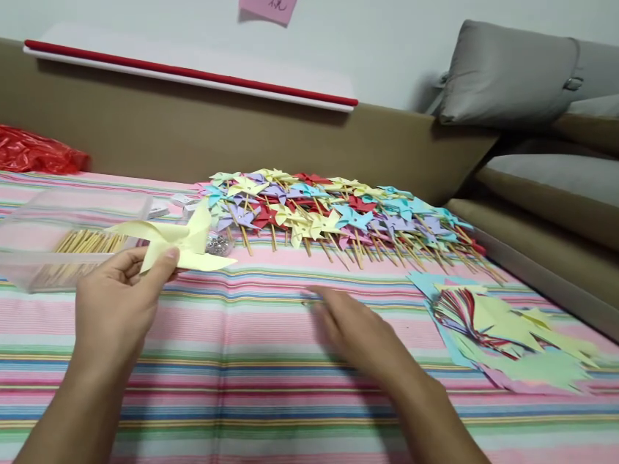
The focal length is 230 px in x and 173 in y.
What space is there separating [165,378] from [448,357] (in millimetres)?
386

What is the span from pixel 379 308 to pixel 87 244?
523 mm

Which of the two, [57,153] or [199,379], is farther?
[57,153]

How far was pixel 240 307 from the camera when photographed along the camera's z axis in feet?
1.155

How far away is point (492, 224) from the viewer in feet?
2.524

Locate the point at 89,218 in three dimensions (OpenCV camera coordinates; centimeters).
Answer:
(-40.8, -3.2, 34.7)

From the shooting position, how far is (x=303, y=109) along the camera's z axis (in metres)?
0.616

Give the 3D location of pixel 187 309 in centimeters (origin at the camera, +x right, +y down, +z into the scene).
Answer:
(-17.1, 14.8, 30.4)

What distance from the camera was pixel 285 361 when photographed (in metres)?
0.308

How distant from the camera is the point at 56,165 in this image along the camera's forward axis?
458 millimetres

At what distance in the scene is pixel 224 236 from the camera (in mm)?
474

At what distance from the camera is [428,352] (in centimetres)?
40.6

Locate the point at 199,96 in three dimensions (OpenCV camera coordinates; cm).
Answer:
(-27.7, -46.7, 53.9)

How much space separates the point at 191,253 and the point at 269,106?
599 millimetres

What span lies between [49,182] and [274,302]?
2.148 ft

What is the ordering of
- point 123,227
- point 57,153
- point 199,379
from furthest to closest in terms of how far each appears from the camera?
1. point 57,153
2. point 199,379
3. point 123,227

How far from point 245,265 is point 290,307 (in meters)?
0.126

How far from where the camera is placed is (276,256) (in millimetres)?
478

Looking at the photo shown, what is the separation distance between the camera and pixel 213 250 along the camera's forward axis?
1.395 ft

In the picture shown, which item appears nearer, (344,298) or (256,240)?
(344,298)

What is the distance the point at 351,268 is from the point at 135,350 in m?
0.430

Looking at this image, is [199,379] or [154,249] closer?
[154,249]

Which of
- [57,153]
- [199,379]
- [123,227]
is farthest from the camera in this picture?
[57,153]
